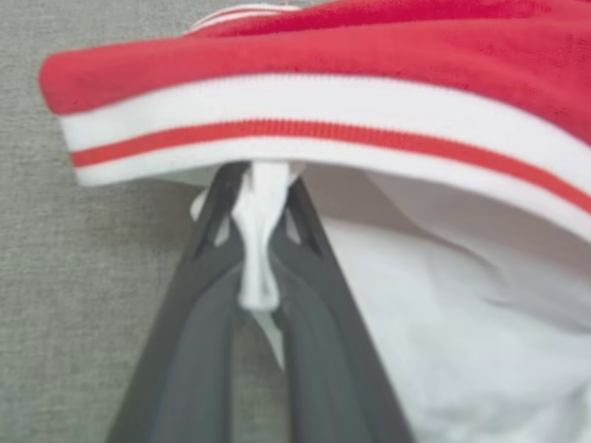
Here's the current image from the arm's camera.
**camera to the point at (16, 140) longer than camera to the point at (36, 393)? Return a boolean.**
true

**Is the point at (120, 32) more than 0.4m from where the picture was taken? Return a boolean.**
false

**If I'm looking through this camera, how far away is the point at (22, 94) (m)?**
0.162

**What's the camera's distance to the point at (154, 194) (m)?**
0.145

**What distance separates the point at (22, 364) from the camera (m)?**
0.120

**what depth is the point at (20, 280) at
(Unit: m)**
0.129

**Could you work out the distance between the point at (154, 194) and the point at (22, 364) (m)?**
0.052

